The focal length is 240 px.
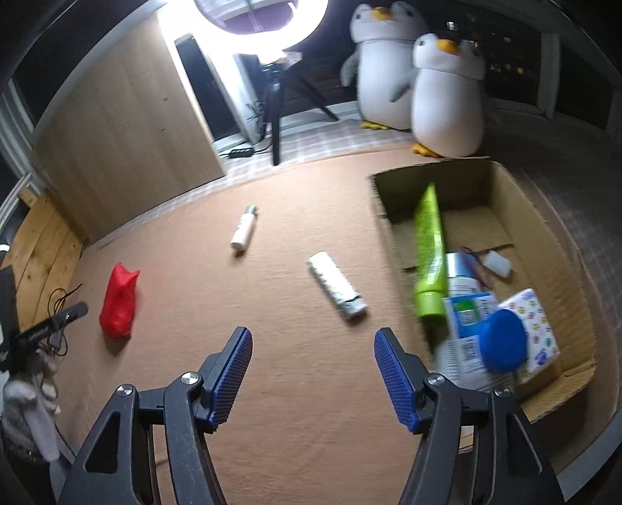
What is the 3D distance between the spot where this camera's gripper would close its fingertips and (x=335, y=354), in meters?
0.094

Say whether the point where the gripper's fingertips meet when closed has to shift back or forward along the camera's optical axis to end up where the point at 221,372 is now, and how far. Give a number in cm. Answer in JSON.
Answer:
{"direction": "back", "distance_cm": 5.0}

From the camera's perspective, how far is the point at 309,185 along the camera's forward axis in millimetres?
343

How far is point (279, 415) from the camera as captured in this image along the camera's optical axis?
191 mm

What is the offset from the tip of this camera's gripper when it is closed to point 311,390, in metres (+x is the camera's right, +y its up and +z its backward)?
(-0.002, -0.072, -0.069)

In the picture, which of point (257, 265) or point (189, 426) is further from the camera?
point (257, 265)

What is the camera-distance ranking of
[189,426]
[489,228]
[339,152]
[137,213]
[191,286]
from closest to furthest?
[189,426] → [489,228] → [191,286] → [339,152] → [137,213]

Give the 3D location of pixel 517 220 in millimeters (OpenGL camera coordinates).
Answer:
(227, 55, -191)

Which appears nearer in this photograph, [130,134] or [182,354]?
[182,354]

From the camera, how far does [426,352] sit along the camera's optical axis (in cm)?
13.5

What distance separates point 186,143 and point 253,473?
0.520m

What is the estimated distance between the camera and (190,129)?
353mm

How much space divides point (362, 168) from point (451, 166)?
0.486 feet

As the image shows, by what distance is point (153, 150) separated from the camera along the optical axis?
368mm

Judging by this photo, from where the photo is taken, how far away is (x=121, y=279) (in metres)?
0.284

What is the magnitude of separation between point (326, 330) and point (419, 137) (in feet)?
1.023

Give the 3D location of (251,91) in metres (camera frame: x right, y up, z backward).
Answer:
(-0.127, 0.372, -0.388)

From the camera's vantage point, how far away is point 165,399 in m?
0.059

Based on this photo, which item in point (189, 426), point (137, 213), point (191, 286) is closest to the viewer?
point (189, 426)

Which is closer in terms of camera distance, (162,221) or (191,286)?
(191,286)

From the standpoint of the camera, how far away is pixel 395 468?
0.141 m

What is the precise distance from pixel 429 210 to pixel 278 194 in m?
0.224

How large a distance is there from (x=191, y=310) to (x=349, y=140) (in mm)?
385

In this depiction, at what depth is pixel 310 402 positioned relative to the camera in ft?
0.630

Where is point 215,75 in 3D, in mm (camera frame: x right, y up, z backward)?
(-194, 387, -333)

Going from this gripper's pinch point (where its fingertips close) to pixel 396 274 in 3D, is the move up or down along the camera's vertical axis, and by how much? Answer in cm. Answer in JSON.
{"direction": "up", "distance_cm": 3.2}

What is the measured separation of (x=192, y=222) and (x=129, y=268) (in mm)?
167
